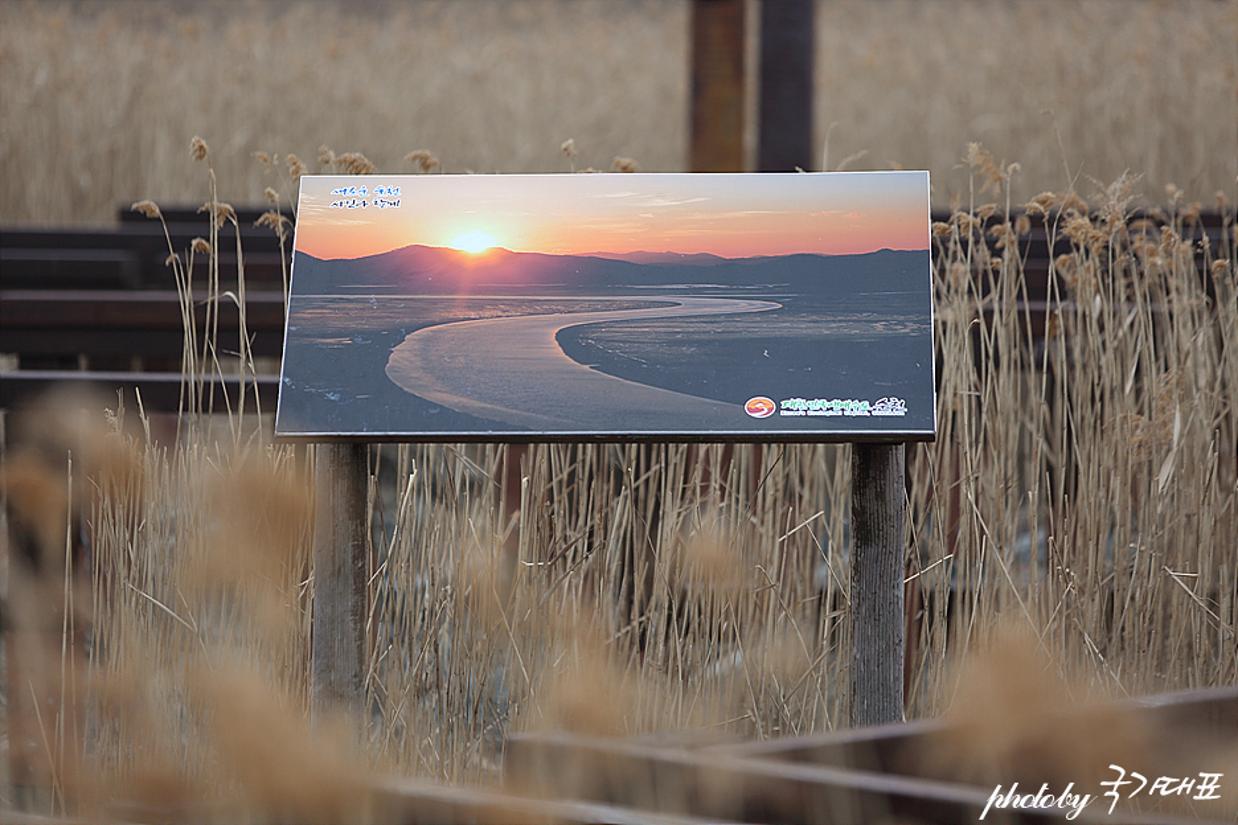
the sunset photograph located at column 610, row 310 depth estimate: 320.4 centimeters.
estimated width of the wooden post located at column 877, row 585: 9.4 centimeters.
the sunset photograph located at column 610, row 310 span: 115.0 centimeters.
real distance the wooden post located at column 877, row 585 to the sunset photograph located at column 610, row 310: 71.7 centimeters.
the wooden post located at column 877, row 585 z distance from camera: 329.4 centimeters.
